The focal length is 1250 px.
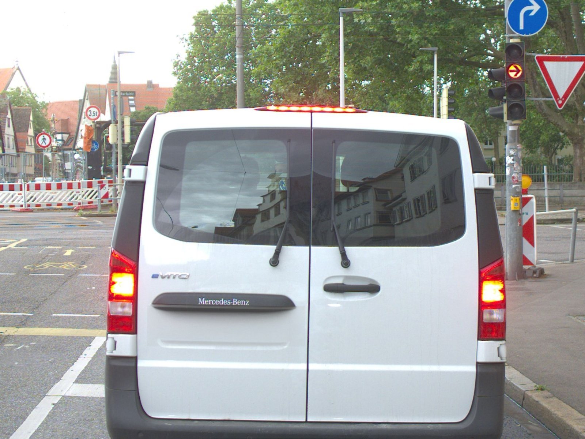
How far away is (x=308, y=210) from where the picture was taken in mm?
5440

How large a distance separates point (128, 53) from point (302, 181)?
35.6 meters

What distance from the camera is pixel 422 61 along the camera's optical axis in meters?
51.0

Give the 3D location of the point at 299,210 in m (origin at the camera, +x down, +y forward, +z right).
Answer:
(-0.04, 5.43, 0.03)

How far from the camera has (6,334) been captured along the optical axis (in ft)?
38.9

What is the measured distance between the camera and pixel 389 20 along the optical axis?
42023 mm

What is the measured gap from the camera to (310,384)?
17.8 ft

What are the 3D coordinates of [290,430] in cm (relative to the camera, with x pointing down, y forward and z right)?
(91, 547, -1)

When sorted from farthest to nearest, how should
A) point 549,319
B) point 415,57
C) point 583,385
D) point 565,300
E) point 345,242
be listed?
1. point 415,57
2. point 565,300
3. point 549,319
4. point 583,385
5. point 345,242

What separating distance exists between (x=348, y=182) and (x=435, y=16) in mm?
37505

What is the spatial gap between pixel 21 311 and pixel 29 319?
2.35ft

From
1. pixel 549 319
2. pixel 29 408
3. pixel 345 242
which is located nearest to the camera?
pixel 345 242

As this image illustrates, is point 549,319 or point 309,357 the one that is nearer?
point 309,357

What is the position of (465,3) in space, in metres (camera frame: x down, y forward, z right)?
(-7.30, 42.68, 5.92)

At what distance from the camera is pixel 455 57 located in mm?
49737

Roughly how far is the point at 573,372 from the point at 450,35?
3361 cm

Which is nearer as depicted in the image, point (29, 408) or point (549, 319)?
point (29, 408)

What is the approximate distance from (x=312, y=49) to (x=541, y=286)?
32.7 m

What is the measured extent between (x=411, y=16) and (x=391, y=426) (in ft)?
123

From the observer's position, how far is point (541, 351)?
10.7m

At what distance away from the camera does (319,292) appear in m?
5.42

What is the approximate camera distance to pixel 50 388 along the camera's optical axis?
914 cm

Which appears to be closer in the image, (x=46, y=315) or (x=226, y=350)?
(x=226, y=350)
